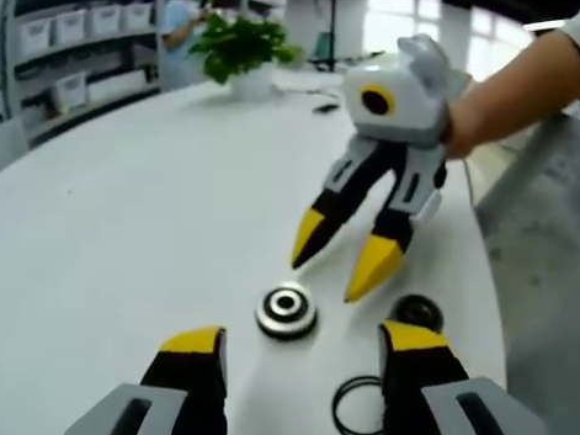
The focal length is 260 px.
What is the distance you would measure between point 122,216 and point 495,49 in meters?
5.73

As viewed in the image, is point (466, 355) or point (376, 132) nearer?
point (466, 355)

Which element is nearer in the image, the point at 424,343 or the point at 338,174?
the point at 424,343

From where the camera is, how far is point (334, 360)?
15.4 cm

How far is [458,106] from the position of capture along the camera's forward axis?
20.1 centimetres

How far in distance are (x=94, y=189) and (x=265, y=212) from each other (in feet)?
0.96

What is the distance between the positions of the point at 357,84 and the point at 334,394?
209mm

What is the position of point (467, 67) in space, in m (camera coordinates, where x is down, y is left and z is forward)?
(-2.767, -3.287, 3.442)

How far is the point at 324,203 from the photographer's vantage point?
21.0 cm

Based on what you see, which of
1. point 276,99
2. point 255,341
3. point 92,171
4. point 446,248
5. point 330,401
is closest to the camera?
point 330,401

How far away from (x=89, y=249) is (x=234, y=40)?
0.69 metres

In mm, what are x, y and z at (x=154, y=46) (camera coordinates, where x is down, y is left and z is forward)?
(-1859, 1518, 2148)

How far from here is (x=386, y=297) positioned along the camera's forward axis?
0.20 m

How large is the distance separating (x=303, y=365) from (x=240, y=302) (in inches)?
2.73

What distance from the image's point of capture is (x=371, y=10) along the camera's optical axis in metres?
3.65

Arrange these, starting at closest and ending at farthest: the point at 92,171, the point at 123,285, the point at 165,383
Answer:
the point at 165,383, the point at 123,285, the point at 92,171

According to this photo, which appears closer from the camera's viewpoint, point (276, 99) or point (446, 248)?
point (446, 248)

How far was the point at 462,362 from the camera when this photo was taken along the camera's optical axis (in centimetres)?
13.9

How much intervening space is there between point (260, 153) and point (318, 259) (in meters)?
0.25

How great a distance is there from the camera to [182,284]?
0.20 metres

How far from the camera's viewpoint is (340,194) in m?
0.21

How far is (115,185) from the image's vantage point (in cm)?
34.3

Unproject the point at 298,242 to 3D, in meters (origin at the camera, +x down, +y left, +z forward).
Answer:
(0.019, -0.007, 0.207)
